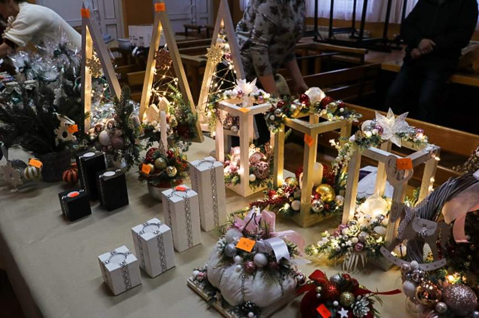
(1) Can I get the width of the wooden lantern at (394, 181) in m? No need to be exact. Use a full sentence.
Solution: From the image, the width of the wooden lantern at (394, 181) is estimated at 0.2 m.
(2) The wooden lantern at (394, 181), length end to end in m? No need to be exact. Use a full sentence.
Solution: In real life, the wooden lantern at (394, 181) is about 0.3 m long.
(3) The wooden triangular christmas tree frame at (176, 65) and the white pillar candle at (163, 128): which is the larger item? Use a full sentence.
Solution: The larger object between the wooden triangular christmas tree frame at (176, 65) and the white pillar candle at (163, 128) turns out to be the wooden triangular christmas tree frame.
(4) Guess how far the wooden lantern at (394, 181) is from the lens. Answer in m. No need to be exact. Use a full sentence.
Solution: The wooden lantern at (394, 181) has a depth from the camera of 1.4 m.
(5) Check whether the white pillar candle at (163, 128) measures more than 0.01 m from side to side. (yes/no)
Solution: Yes.
